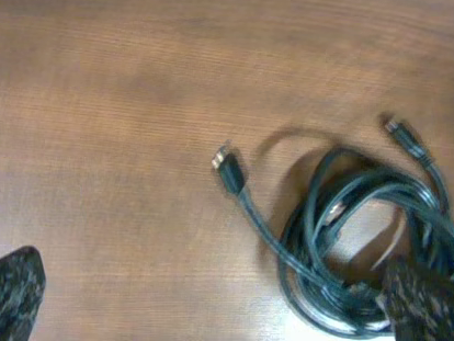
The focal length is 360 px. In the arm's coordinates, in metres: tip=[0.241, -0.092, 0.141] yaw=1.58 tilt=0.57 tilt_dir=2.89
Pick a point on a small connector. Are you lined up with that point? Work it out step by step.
Small connector: pixel (226, 165)
Going straight down, the gripper lands at: (183, 212)
Error right in the picture ≈ 0.029 m
Error up in the picture ≈ 0.033 m
Picture right, in the arm's axes = (cos(yaw), sin(yaw)) = (cos(1.58), sin(1.58)) = (-0.009, 1.000)
Picture up, in the arm's axes = (-sin(yaw), cos(yaw)) = (-1.000, -0.009)
Move = error right × picture right + error up × picture up = 0.029 × (-0.009, 1.000) + 0.033 × (-1.000, -0.009) = (-0.033, 0.029) m
Target = tip + move = (0.241, -0.092) + (-0.033, 0.029) = (0.208, -0.063) m
Length of the move = √((-0.033)² + 0.029²) = 0.044 m
Lined up (within 0.02 m)? 0.044 ≥ 0.02, so no
